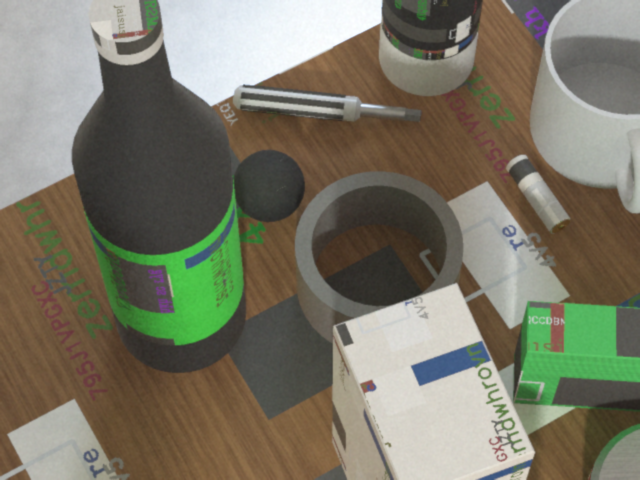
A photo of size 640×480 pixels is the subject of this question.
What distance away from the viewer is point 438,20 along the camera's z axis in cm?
95.2

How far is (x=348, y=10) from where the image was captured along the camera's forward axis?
2.020 metres

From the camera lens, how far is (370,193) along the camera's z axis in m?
0.949

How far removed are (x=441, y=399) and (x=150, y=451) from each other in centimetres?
22.2

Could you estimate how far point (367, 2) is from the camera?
2025 mm

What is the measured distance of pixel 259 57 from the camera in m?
1.989

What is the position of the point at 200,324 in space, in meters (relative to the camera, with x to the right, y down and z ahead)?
(-0.064, 0.046, 0.890)

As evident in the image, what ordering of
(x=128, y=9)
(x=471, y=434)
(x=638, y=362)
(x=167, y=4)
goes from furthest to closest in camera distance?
(x=167, y=4) > (x=638, y=362) > (x=471, y=434) > (x=128, y=9)

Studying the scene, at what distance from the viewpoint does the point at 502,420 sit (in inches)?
29.84

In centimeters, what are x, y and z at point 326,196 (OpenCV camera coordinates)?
(0.4, -2.5, 93.8)

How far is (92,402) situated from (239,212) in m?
0.146

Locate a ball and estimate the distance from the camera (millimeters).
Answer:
[269, 185], 950 millimeters

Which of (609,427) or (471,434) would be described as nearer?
(471,434)

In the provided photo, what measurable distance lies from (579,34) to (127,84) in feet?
1.233

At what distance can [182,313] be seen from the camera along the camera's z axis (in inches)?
34.28

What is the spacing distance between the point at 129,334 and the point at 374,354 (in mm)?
193

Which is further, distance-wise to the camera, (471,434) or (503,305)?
(503,305)

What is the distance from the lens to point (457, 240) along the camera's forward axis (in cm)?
92.5
